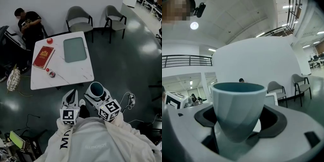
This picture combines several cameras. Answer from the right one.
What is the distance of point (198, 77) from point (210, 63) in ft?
4.247

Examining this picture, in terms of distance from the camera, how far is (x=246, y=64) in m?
1.777

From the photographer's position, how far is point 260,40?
1352 millimetres

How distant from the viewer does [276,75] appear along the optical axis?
4.495 feet

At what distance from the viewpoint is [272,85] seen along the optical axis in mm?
1421

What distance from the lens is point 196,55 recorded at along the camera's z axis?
218.3 cm

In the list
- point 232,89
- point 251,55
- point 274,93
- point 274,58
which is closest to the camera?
point 232,89

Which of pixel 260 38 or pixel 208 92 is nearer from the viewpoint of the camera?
pixel 260 38

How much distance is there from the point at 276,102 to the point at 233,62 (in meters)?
2.066

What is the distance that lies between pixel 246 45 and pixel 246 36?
15.298 ft

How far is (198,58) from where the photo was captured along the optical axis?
7.368 feet

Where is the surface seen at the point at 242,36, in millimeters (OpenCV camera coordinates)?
(105, -5019, 4209)

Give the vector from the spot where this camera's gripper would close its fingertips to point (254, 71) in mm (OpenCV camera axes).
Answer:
(431, -403, 1568)

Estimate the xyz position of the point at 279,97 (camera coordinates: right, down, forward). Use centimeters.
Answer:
(88.9, 40.6, 102.0)

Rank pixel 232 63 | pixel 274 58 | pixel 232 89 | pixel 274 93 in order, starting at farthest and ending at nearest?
1. pixel 232 63
2. pixel 274 58
3. pixel 274 93
4. pixel 232 89

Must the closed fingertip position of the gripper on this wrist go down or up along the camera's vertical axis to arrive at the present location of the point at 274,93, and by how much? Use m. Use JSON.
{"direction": "down", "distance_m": 0.156}

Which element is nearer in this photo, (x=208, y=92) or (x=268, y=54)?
(x=268, y=54)

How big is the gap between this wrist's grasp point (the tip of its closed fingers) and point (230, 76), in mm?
2218

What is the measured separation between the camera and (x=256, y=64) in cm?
160.1

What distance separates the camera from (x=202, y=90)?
5.866 m

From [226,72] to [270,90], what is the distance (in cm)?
210.6

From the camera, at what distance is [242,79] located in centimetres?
174.8

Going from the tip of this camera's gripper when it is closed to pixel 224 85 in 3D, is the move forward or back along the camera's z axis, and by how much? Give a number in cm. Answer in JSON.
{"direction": "back", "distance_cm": 2.2}

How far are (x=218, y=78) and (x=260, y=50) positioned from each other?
2.638 meters

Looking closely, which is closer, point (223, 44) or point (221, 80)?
point (221, 80)

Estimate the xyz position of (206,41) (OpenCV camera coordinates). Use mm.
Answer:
(-3090, -3587, 2778)

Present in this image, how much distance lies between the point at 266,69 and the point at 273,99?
1.148 m
